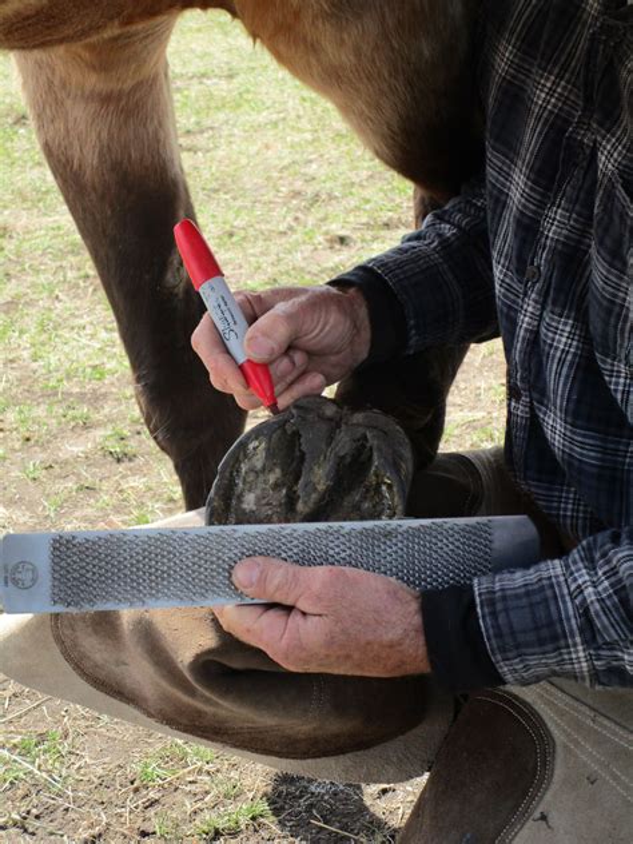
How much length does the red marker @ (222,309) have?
0.14 m
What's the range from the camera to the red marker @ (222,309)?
1.25 m
